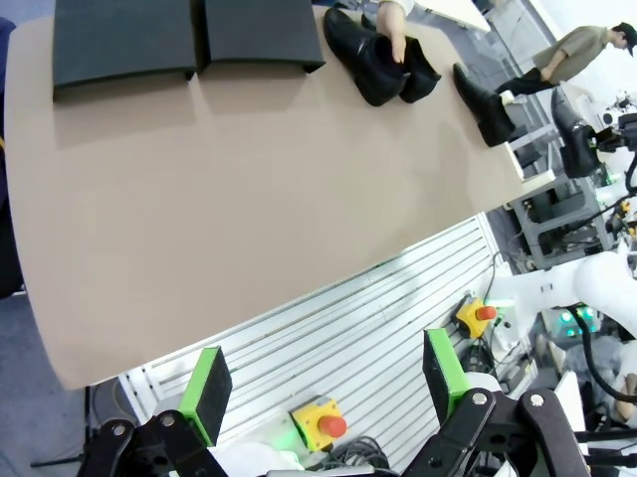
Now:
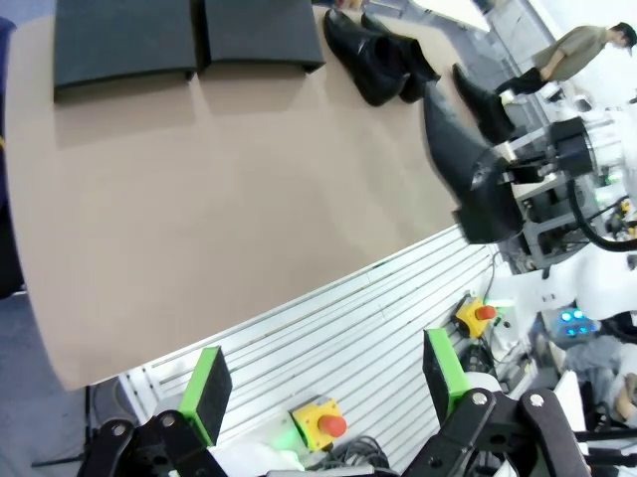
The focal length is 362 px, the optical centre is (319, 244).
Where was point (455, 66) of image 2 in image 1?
[455, 65]
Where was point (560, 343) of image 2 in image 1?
[561, 343]
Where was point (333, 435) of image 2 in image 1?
[333, 436]
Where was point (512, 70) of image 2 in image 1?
[512, 70]
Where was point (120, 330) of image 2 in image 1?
[120, 330]
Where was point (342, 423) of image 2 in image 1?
[342, 424]
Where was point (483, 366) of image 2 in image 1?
[483, 366]
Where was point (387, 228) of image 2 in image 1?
[387, 228]
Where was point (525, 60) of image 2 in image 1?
[525, 60]
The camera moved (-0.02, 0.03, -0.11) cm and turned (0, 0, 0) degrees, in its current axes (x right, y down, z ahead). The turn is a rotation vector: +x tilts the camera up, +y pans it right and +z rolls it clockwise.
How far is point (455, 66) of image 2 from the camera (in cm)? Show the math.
Same point in image 1: (455, 65)
Lens distortion: too large to triangulate
Depth ≈ 93.1 cm
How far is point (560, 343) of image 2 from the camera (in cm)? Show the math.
Same point in image 1: (561, 343)
Lens distortion: too large to triangulate
Depth ≈ 212.0 cm
